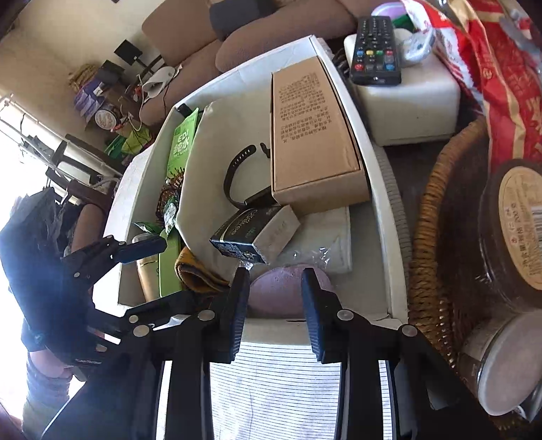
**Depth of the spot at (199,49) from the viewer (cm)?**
Estimated at 108.4 cm.

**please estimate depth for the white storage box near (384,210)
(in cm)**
About 12.1 cm from the camera.

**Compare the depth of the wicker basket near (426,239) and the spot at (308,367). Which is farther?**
The spot at (308,367) is further.

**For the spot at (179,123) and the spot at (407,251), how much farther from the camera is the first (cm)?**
The spot at (179,123) is 25.3 cm farther back.

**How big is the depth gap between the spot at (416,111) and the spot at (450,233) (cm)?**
It's 3.3 cm farther away.

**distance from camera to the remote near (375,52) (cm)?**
Its depth is about 15.1 cm.

